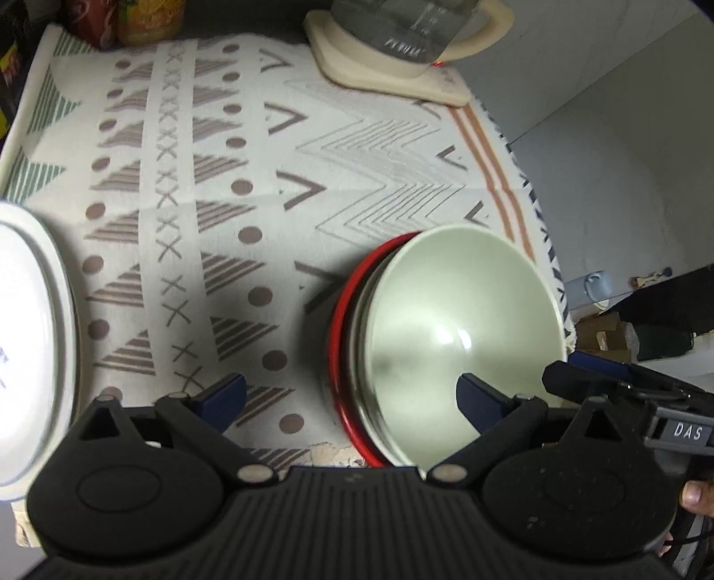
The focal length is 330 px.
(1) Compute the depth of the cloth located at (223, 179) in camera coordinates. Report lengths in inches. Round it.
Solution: Looks like 10 inches.
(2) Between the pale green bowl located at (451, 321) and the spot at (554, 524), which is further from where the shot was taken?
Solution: The pale green bowl located at (451, 321) is further.
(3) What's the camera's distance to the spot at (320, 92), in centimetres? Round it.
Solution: It's roughly 30 centimetres from the lens.
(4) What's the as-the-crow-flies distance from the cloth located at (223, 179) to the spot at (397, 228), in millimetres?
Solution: roughly 158 millimetres
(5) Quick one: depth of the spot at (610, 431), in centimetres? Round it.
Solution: Estimated at 7 centimetres.
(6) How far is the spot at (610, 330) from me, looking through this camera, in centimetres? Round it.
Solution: 105 centimetres.
